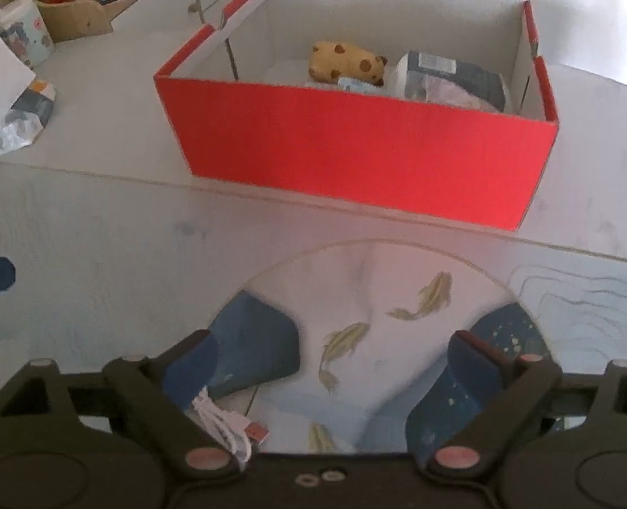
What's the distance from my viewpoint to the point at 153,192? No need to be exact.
36 centimetres
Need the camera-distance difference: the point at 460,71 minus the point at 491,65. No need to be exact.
-7 centimetres
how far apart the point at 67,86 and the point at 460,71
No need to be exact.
54 centimetres
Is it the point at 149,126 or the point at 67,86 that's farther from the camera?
The point at 67,86
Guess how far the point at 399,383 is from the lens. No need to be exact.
25 centimetres
